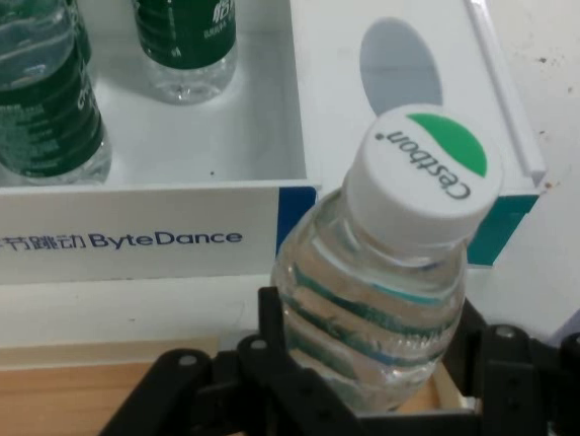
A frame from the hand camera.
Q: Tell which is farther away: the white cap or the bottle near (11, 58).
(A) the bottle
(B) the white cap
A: A
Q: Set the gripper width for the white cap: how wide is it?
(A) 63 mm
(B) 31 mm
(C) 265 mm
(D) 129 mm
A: B
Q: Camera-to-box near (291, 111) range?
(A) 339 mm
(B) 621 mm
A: A
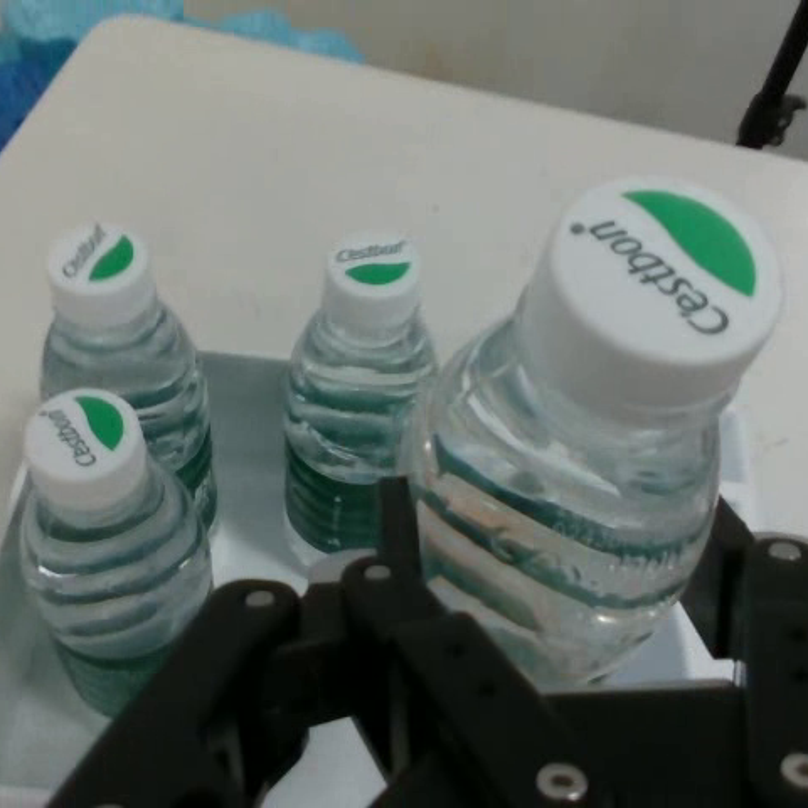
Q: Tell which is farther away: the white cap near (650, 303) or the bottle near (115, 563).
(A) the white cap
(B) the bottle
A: B
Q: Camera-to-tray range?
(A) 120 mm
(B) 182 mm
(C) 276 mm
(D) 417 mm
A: D
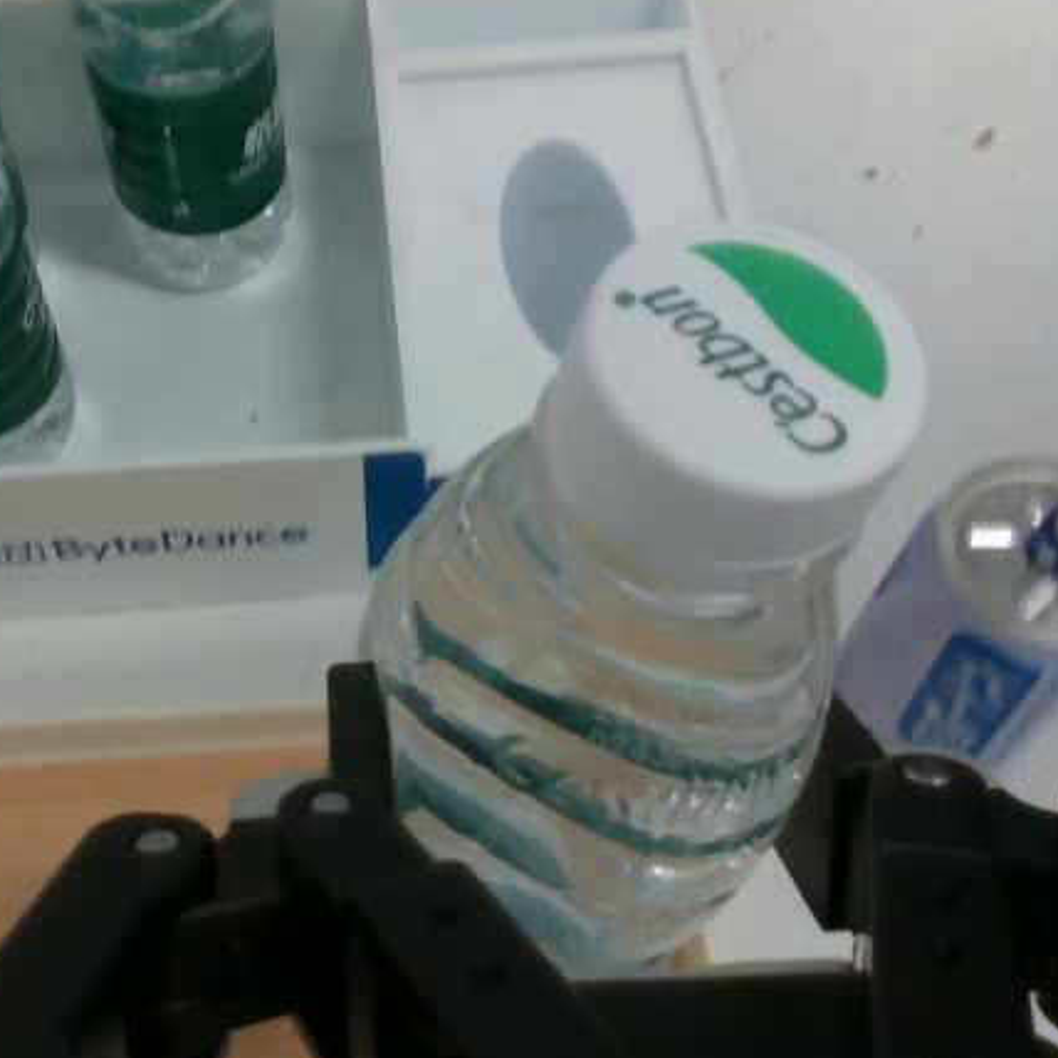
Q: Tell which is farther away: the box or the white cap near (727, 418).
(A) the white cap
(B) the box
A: B
